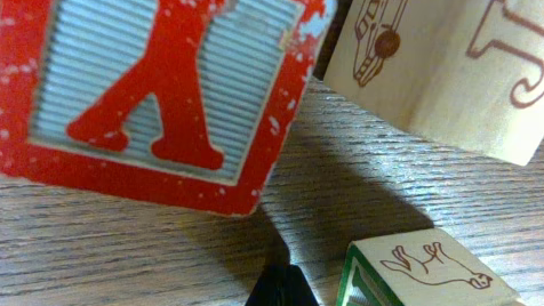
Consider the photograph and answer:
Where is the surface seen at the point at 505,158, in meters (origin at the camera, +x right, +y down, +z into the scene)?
(0.039, 0.001, 0.060)

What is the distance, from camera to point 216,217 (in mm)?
84

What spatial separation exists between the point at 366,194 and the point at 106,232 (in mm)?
61

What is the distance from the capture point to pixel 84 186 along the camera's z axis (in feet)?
0.134

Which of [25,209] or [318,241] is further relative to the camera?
[318,241]

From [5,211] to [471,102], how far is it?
0.082m

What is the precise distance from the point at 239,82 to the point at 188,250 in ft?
0.180

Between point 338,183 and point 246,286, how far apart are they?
3.5cm

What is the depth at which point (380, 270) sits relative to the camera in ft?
0.286

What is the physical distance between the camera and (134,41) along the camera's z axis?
3.7 cm

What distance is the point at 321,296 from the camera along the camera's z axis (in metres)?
0.105

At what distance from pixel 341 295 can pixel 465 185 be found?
0.048m

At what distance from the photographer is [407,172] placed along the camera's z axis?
0.316 ft

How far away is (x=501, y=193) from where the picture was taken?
0.112 metres

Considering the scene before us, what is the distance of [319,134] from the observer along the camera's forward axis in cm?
8.3

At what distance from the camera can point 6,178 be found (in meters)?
0.067

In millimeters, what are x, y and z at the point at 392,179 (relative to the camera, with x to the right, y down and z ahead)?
(31, 7, 95)

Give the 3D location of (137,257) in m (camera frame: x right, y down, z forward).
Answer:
(-0.029, 0.023, 0.081)

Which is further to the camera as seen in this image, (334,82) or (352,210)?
(352,210)

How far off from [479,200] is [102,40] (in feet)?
0.365

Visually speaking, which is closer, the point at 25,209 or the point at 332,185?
the point at 25,209
